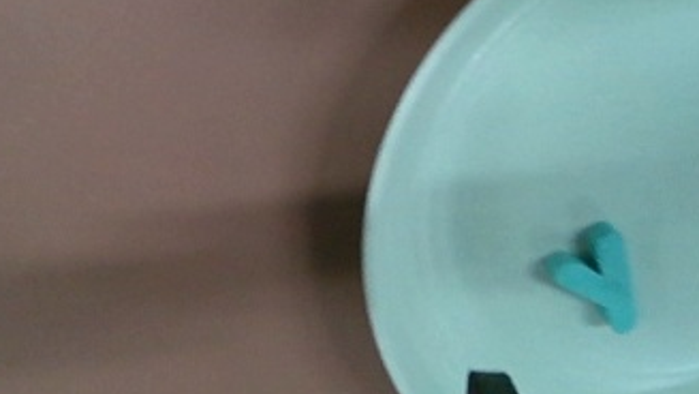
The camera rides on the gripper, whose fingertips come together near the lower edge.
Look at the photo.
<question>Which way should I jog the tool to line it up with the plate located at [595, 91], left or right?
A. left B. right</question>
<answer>B</answer>
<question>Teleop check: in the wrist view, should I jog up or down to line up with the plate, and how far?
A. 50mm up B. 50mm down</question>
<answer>A</answer>
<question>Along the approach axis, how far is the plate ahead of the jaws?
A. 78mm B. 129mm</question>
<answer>A</answer>
